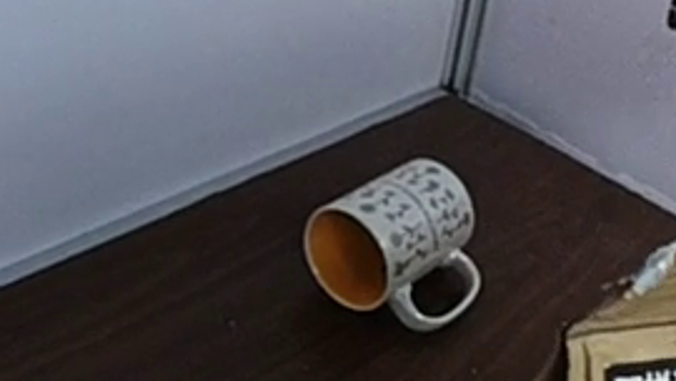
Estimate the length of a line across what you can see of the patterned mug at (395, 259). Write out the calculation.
Actual size ≈ 13.2 cm
Edge pixels: (328, 293), (473, 220)
Apparent size = √((473 − 328)² + (293 − 220)²) = 162 px
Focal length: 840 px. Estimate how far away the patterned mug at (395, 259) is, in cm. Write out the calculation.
Distance from the camera = focal length × actual size / apparent size = 840 × 13.2 / 162 = 68.4 cm
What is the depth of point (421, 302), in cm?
67.2
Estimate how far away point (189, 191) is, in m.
0.78
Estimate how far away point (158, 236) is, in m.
0.73
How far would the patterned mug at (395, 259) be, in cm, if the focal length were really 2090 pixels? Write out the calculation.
Distance from the camera = focal length × actual size / apparent size = 2090 × 13.2 / 162 = 170.3 cm
